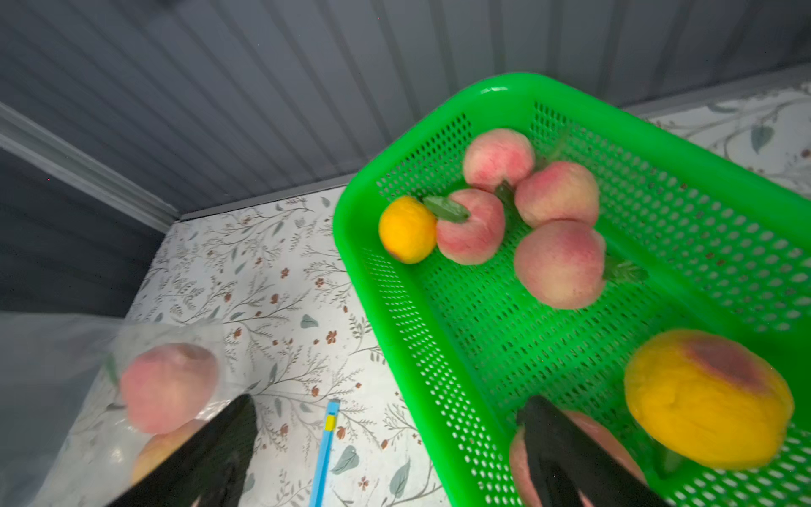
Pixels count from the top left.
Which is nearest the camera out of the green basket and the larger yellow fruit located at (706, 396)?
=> the larger yellow fruit
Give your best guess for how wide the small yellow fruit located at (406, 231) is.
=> 6.6 cm
